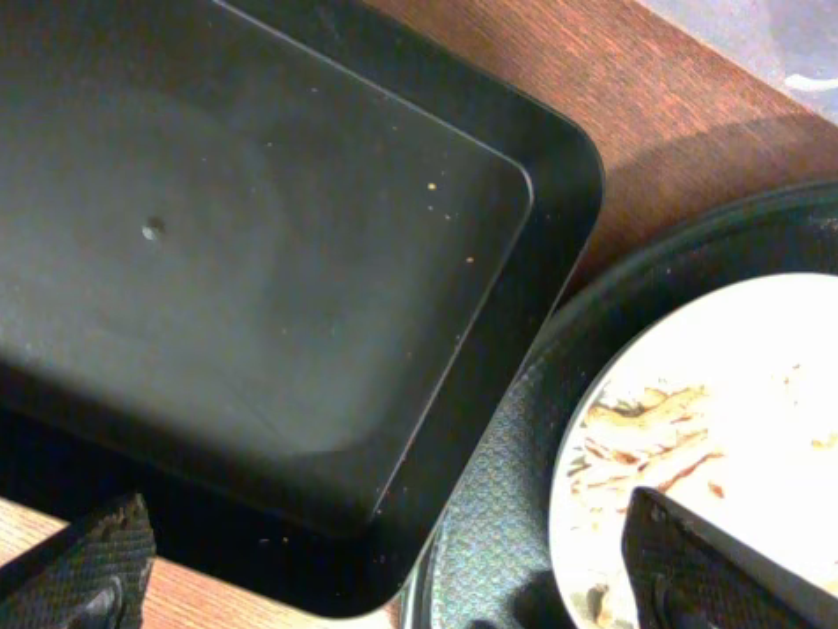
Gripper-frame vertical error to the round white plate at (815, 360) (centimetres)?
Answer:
5 centimetres down
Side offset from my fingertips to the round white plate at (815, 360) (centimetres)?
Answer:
18 centimetres right
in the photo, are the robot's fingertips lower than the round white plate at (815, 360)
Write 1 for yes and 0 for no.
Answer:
1
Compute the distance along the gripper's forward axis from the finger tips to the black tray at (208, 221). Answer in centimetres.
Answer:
14 centimetres
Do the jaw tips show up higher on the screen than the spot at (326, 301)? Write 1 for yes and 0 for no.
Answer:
0
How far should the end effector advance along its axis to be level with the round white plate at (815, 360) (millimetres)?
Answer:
138 millimetres
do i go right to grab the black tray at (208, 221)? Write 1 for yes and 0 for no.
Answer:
0
